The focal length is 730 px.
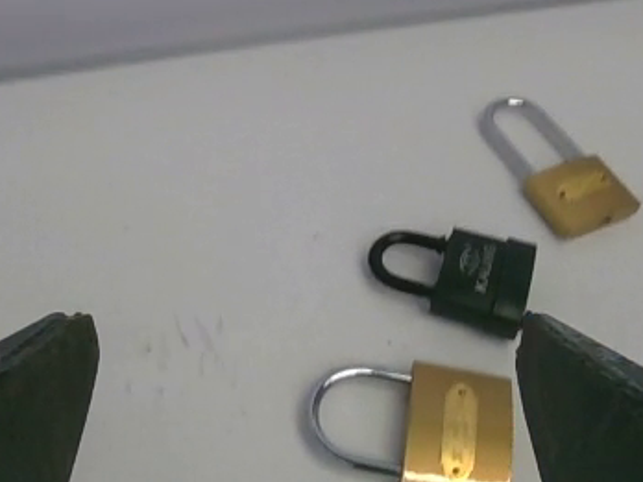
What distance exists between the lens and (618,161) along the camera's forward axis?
484 mm

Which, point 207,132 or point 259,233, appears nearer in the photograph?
point 259,233

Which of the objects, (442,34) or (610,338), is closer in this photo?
(610,338)

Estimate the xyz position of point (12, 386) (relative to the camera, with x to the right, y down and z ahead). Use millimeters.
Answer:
(-47, 22, 107)

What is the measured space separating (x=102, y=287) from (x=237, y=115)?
15.5cm

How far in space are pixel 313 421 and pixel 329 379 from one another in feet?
0.082

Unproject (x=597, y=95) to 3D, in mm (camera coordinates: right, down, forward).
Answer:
(198, -105, 525)

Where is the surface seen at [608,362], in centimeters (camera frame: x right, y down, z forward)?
(4.4, 1.9, 11.1)

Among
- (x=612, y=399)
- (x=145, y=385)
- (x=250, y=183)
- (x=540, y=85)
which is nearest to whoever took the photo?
(x=612, y=399)

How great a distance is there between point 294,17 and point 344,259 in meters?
0.226

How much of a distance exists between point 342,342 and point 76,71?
10.85 inches

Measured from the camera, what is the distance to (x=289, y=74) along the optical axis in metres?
0.512

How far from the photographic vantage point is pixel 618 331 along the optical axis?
0.403m

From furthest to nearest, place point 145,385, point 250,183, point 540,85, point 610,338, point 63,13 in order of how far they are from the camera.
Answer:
point 540,85 > point 63,13 > point 250,183 > point 610,338 > point 145,385

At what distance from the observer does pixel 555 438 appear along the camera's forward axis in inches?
4.90

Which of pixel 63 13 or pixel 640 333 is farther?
pixel 63 13

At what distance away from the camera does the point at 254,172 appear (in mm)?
453

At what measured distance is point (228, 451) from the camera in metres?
0.345

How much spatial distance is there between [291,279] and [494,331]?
11.4 centimetres

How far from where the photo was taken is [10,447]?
107 millimetres

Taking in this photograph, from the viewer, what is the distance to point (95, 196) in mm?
432

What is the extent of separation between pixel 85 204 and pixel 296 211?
0.126 meters

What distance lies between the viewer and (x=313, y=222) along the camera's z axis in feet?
1.421
